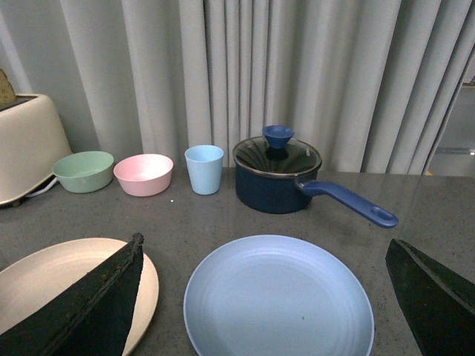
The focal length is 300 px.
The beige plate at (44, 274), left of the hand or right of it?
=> The answer is left.
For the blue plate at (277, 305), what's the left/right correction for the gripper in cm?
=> 4.3 centimeters right or so.
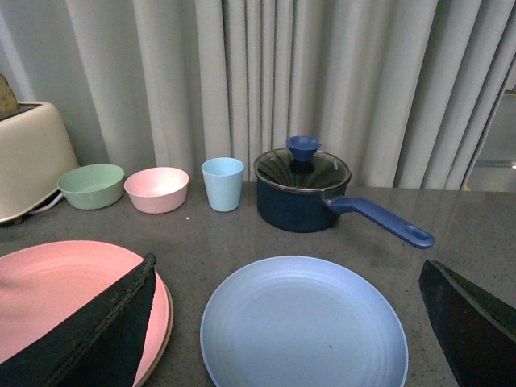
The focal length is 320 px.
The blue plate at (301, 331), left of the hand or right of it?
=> The answer is right.
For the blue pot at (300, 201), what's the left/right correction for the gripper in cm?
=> 5.7 centimeters right or so.
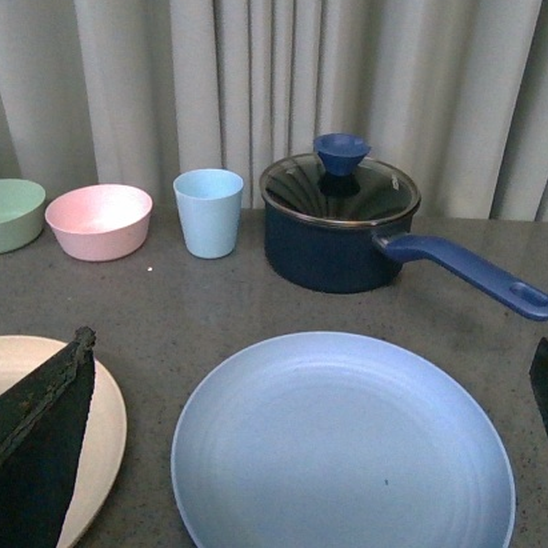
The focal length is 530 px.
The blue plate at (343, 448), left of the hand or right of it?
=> The answer is right.
